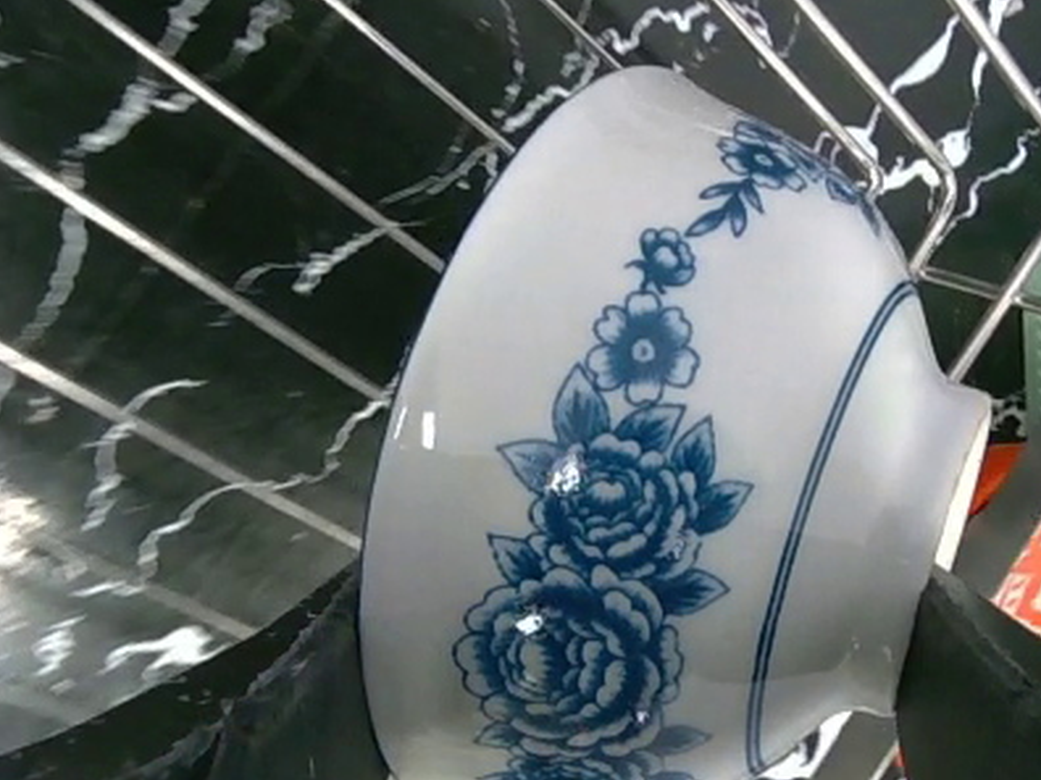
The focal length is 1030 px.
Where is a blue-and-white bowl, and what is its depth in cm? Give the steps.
Location: (671, 489)
Endpoints: (400, 379), (922, 588)
Size in the image = √((922 − 400)² + (588 − 379)²) = 562 px
True size ≈ 6.5 cm
Depth = focal length × true size / size in the image = 1030 × 6.5 / 562 = 11.9 cm
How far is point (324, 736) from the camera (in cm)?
10.3
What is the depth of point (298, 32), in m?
0.221
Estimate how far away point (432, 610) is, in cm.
11.2
